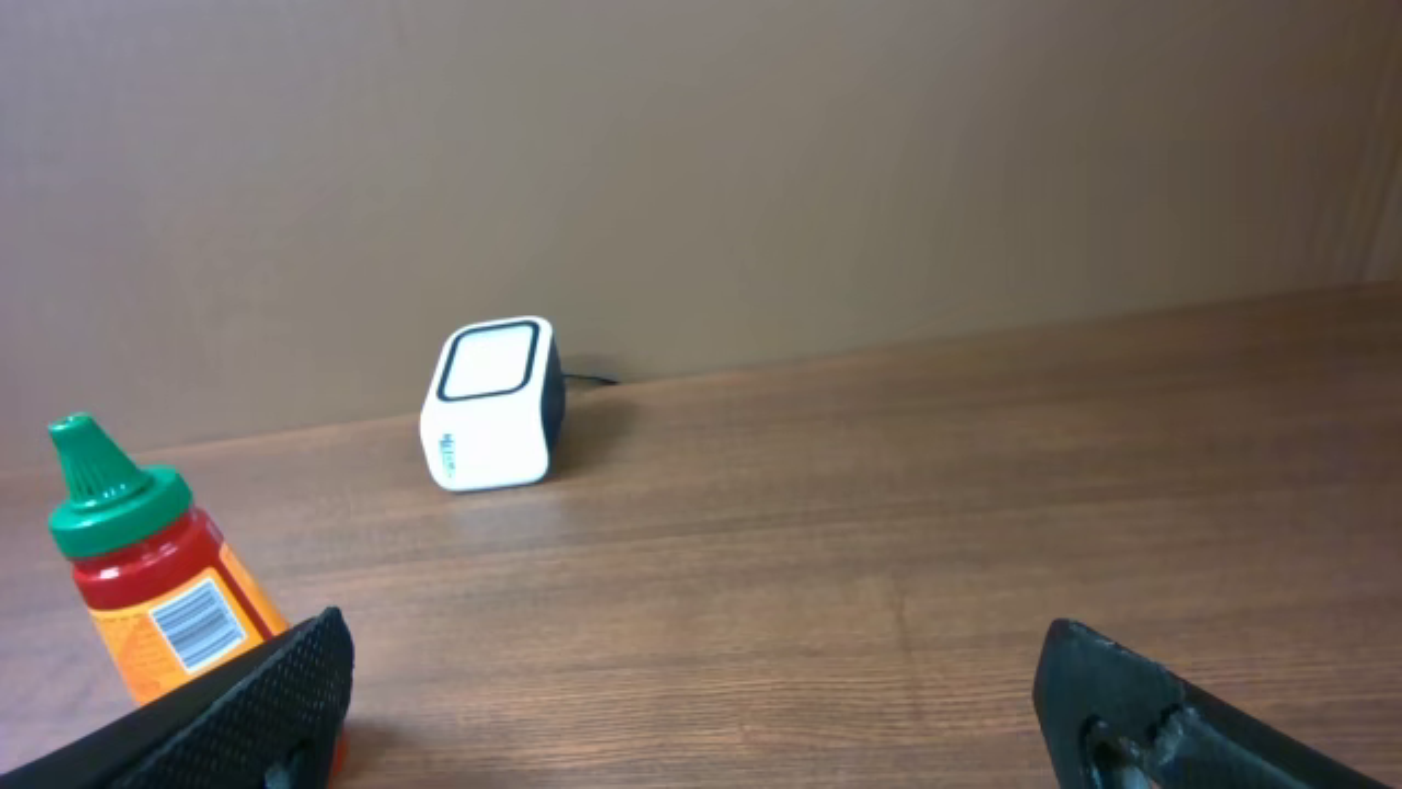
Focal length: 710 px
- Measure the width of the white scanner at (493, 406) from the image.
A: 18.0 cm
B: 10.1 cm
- B
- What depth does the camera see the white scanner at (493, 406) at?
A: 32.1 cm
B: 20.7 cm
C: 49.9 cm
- C
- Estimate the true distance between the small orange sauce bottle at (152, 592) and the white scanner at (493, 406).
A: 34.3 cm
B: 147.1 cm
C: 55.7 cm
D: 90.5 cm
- A
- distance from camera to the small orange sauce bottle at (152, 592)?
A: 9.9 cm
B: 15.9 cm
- B
